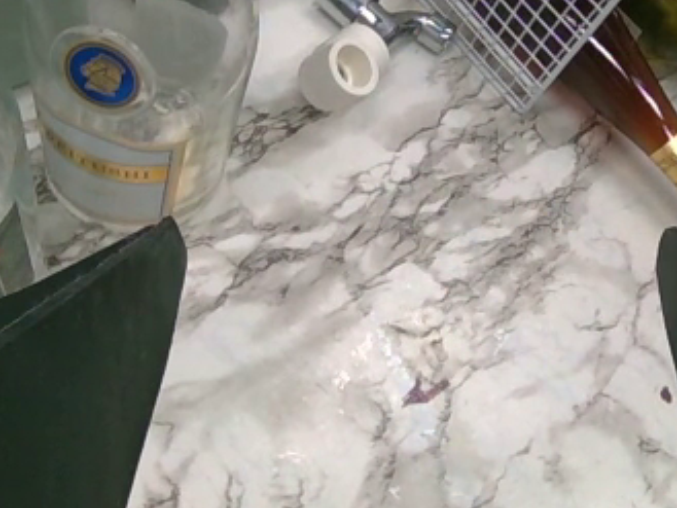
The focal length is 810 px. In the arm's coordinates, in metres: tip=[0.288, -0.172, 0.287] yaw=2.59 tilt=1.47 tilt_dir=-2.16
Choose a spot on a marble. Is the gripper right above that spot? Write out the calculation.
Marble: pixel (418, 422)
Where the gripper would land: (234, 501)
Offset right in the image ~ 0.086 m
Offset up in the image ~ 0.043 m
Image right, in the arm's axes = (cos(yaw), sin(yaw)) = (cos(2.59), sin(2.59)) = (-0.852, 0.524)
Image up, in the arm's axes = (-sin(yaw), cos(yaw)) = (-0.524, -0.852)
Move = offset right * image right + offset up * image up = 0.086 * (-0.852, 0.524) + 0.043 * (-0.524, -0.852) = (-0.096, 0.008) m
Target = tip + move = (0.288, -0.172) + (-0.096, 0.008) = (0.192, -0.164) m
Length of the move = sqrt((-0.096)**2 + 0.008**2) = 0.096 m
Lined up (within 0.02 m)? 0.096 >= 0.02, so no
